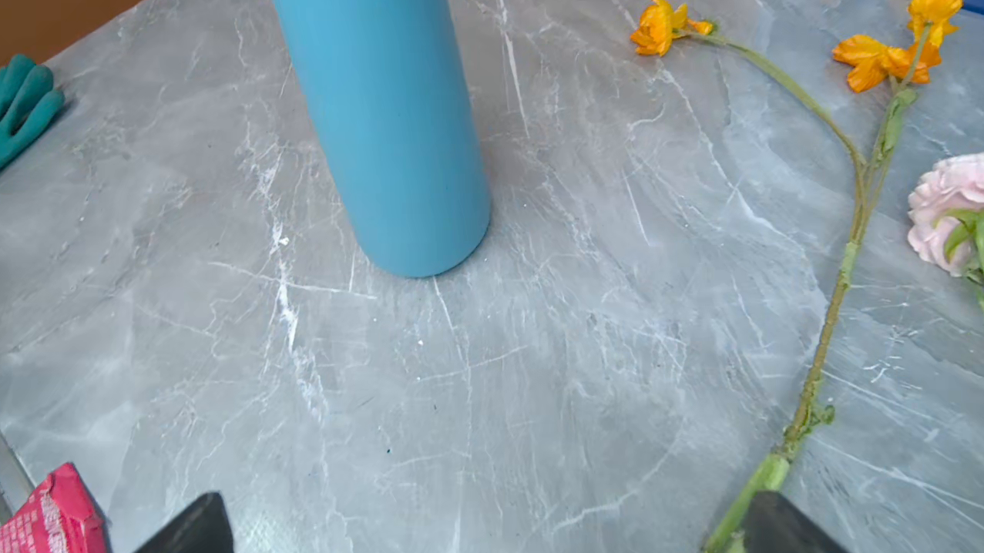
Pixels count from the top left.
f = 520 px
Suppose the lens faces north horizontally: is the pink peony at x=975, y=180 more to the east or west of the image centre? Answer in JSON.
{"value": "east"}
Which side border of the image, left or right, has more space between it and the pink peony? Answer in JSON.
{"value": "left"}
